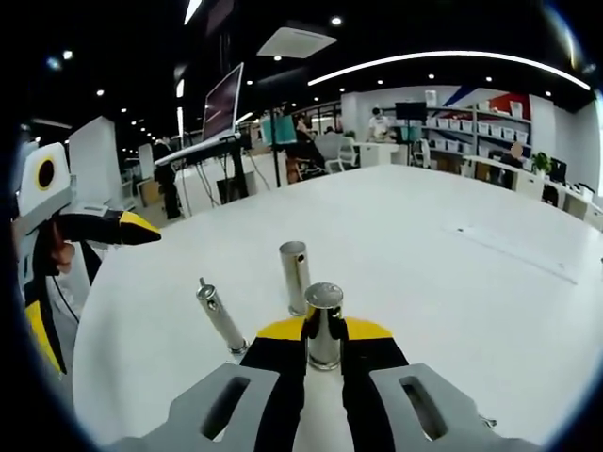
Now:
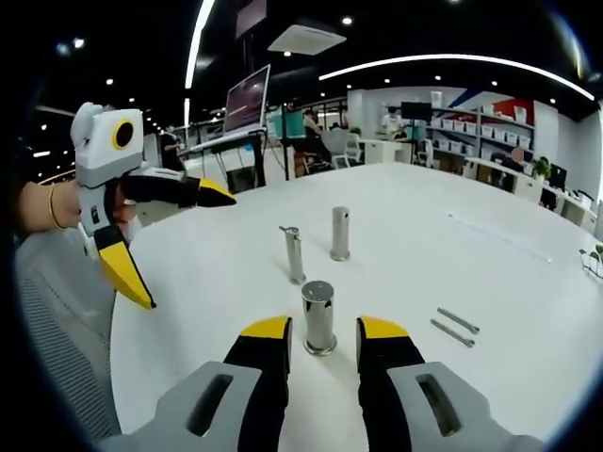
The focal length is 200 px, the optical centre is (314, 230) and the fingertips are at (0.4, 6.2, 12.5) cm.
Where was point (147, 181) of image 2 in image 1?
[76, 219]
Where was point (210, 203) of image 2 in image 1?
[135, 241]
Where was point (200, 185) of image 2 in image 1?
[120, 220]
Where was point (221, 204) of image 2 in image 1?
[147, 241]
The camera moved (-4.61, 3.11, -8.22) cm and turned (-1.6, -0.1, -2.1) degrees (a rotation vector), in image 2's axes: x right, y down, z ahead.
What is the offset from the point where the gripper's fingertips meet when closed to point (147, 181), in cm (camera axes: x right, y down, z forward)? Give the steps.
Match in image 1: (76, 219)
Lens distortion: too large to triangulate
Depth ≈ 15.0 cm
Right of the camera ≈ -17.5 cm
Down from the camera ≈ -5.1 cm
From the fingertips = (right, down, depth) − fingertips = (-17.5, -5.1, 15.0) − (0.4, 6.2, 12.5) = (-17.9, -11.3, 2.5) cm
Is that point where the fingertips would close? no
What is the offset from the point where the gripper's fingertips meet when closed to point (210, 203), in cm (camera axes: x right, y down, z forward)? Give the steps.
Match in image 1: (135, 241)
Lens distortion: too large to triangulate
Depth ≈ 19.6 cm
Right of the camera ≈ -11.3 cm
Down from the camera ≈ -2.9 cm
From the fingertips = (right, down, depth) − fingertips = (-11.3, -2.9, 19.6) − (0.4, 6.2, 12.5) = (-11.7, -9.1, 7.1) cm
Is that point where the fingertips would close? no
